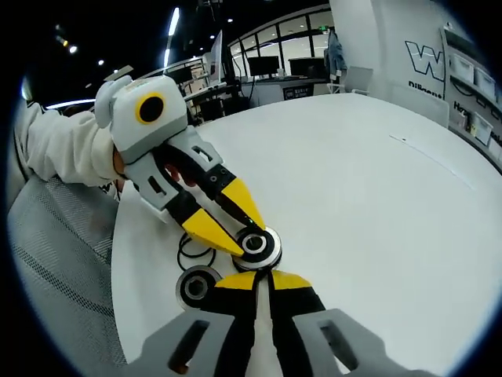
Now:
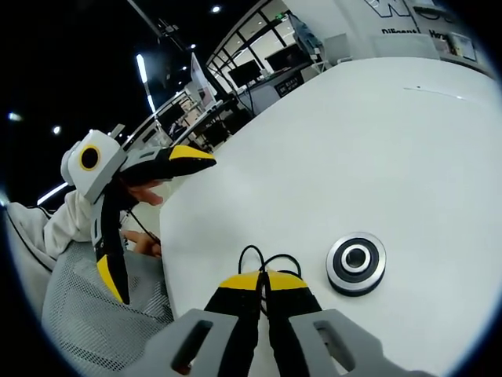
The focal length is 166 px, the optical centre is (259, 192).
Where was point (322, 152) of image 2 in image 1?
[279, 159]
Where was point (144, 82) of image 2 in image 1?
[170, 34]
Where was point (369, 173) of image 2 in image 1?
[306, 188]
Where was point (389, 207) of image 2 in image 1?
[307, 219]
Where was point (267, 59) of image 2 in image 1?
[290, 61]
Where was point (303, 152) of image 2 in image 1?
[265, 154]
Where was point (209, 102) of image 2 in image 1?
[214, 80]
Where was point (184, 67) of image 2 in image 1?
[212, 36]
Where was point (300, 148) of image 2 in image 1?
[264, 149]
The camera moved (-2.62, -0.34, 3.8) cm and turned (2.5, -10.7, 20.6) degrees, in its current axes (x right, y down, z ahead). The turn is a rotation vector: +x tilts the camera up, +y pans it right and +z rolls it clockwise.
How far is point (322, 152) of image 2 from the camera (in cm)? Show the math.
In image 1: (279, 159)
Lens distortion: too large to triangulate
Depth by eye ≈ 20.7 cm
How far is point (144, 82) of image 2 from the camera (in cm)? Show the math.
In image 1: (170, 34)
Lens distortion: too large to triangulate
Depth by eye ≈ 234.3 cm
